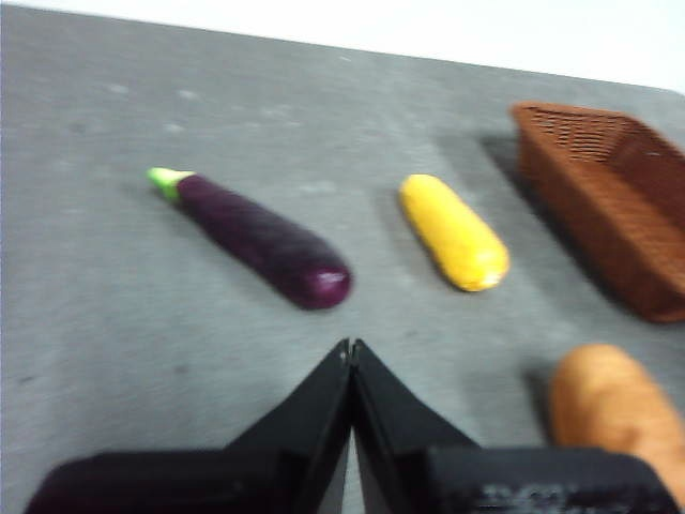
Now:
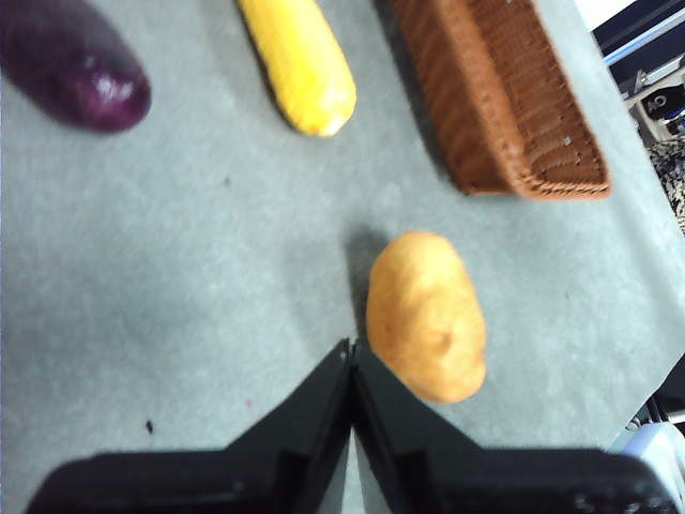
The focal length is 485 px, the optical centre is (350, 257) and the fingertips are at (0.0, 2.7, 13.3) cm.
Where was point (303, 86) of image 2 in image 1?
[457, 255]
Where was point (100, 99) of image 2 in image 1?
[322, 284]
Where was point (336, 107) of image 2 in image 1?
[488, 263]
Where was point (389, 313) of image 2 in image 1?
[568, 422]
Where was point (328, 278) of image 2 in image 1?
[509, 403]
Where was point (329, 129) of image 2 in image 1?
[485, 280]
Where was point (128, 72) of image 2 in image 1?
[339, 267]
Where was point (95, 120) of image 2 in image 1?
[319, 298]
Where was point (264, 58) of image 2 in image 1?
[428, 246]
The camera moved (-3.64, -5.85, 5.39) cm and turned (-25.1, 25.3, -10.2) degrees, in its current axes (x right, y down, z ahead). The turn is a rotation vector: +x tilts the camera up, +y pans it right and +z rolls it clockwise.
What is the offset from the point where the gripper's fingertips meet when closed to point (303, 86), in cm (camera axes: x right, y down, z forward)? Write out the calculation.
Match in image 1: (457, 255)
Lens distortion: small
With the camera's turn undone = (457, 255) rotated by (25.1, -25.3, 10.2) degrees = (256, 26)
Disparity in y = 26 - 86 = -60 px
Pixels from centre = 26 - 257 = -231 px
Depth = (focal length * move down - pixels from centre * move ahead) / disparity = (485 * (-5.85) - (-231) * 5.39) / (-60) = (-2837.25 - (-1245.09)) / (-60) = -1592.16 / (-60) = 26.5 cm
Right of the camera = (x - centre x) * depth / focal length = (303 - 350) * 26.5 / 485 = -2.6 cm
Down from the camera = (y - centre y) * depth / focal length = (86 - 257) * 26.5 / 485 = -9.3 cm
Offset = (right, down, depth) - fingertips = (-2.6, -9.3, 26.5) - (0.0, 2.7, 13.3) = (-2.6, -12.0, 13.2) cm
Is that point where the fingertips would close? no
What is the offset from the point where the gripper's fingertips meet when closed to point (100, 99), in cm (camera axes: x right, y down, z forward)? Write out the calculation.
Match in image 1: (322, 284)
Lens distortion: small
With the camera's turn undone = (322, 284) rotated by (25.1, -25.3, 10.2) degrees = (86, 16)
Disparity in y = 16 - 99 = -83 px
Pixels from centre = 16 - 257 = -241 px
Depth = (focal length * move down - pixels from centre * move ahead) / disparity = (485 * (-5.85) - (-241) * 5.39) / (-83) = (-2837.25 - (-1298.99)) / (-83) = -1538.26 / (-83) = 18.5 cm
Right of the camera = (x - centre x) * depth / focal length = (100 - 350) * 18.5 / 485 = -9.5 cm
Down from the camera = (y - centre y) * depth / focal length = (99 - 257) * 18.5 / 485 = -6.0 cm
Offset = (right, down, depth) - fingertips = (-9.5, -6.0, 18.5) - (0.0, 2.7, 13.3) = (-9.5, -8.7, 5.2) cm
Is that point where the fingertips would close? no
